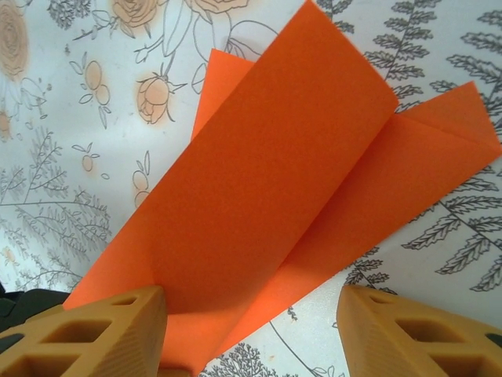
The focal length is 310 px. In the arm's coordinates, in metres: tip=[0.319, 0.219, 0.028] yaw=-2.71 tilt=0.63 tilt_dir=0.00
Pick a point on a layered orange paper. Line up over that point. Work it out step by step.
Layered orange paper: at (302, 170)
Spot straight below the gripper: (255, 299)
Gap right in the image ≈ 0.016 m
Gap up in the image ≈ 0.041 m
Image right, in the arm's axes = (cos(yaw), sin(yaw)) = (cos(-2.71), sin(-2.71)) = (-0.908, -0.418)
Image up, in the arm's axes = (-sin(yaw), cos(yaw)) = (0.418, -0.908)
Move = gap right × image right + gap up × image up = 0.016 × (-0.908, -0.418) + 0.041 × (0.418, -0.908) = (0.003, -0.044) m
Target = tip + move = (0.319, 0.219) + (0.003, -0.044) = (0.322, 0.175) m
Length of the move = √(0.003² + (-0.044)²) = 0.044 m
Already lined up (within 0.02 m)? 0.044 ≥ 0.02, so no
